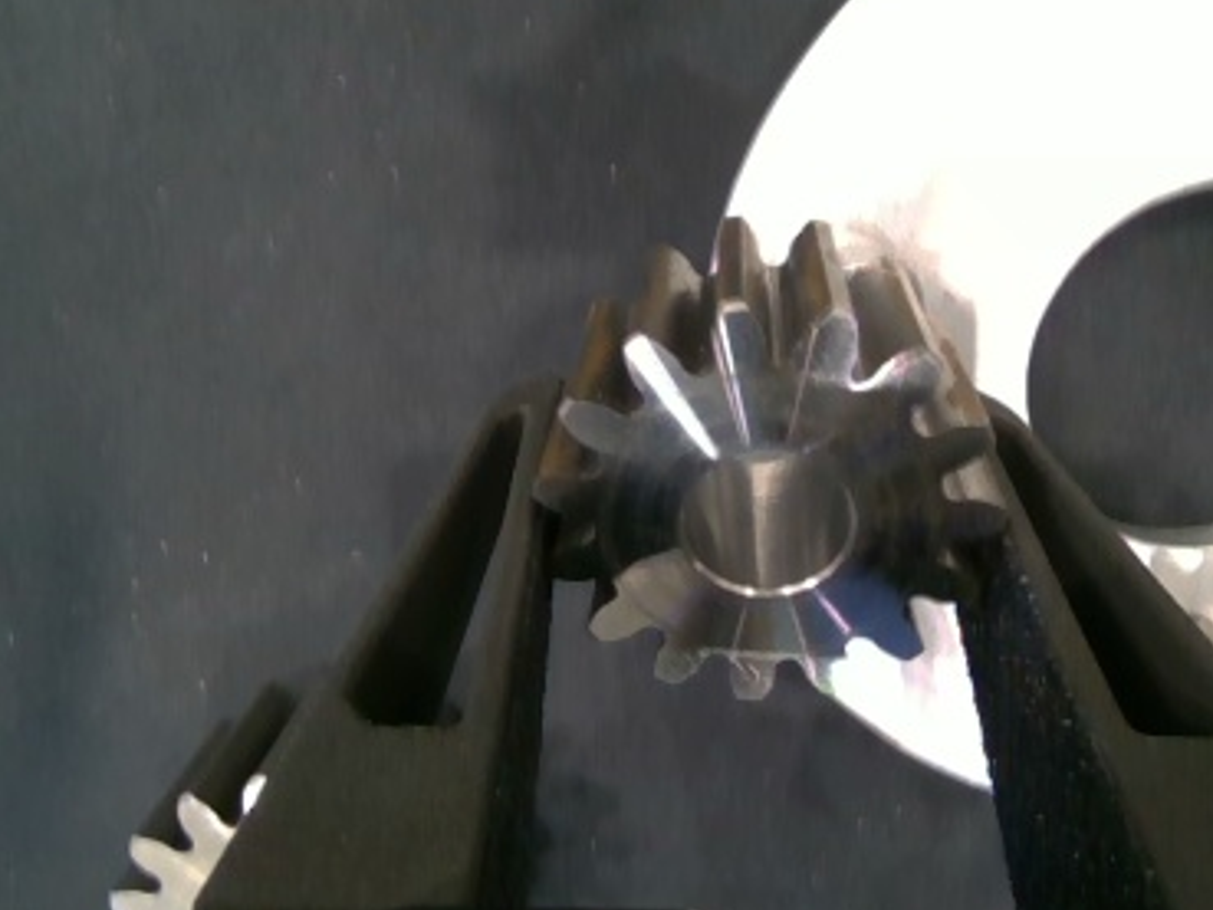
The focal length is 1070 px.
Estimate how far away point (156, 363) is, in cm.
15.5
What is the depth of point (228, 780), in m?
0.16
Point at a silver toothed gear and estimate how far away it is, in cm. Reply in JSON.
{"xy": [770, 471], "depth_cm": 9.9}
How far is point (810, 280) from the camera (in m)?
0.11
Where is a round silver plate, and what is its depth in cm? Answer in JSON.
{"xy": [1122, 47], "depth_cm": 13.3}
